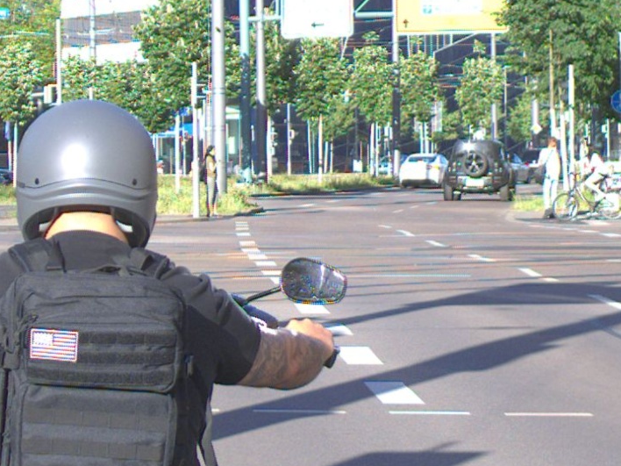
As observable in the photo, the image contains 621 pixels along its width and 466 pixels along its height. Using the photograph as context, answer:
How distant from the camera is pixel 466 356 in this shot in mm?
21263

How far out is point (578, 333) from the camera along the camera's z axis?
24088 mm

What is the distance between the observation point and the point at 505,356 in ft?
69.5

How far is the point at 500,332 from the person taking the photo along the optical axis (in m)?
24.0

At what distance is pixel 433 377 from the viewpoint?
64.7 feet

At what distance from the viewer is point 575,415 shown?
1732 centimetres
